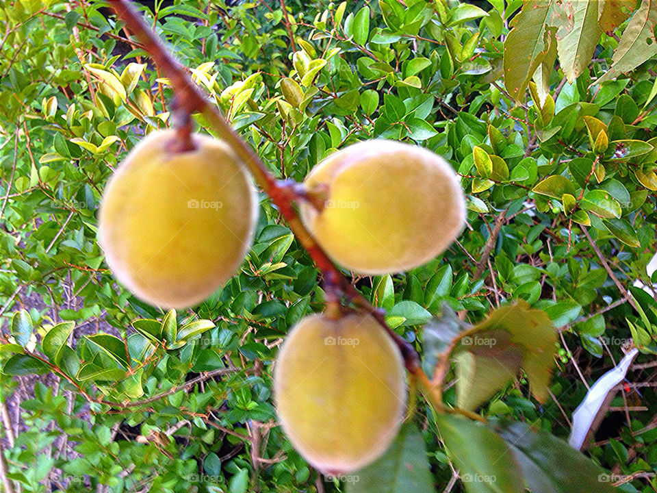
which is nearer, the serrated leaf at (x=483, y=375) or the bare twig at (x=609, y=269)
The serrated leaf

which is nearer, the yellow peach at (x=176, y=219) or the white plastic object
The yellow peach

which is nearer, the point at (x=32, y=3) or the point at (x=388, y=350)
The point at (x=388, y=350)

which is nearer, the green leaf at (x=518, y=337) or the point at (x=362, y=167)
The point at (x=362, y=167)

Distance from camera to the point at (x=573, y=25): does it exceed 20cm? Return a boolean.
True

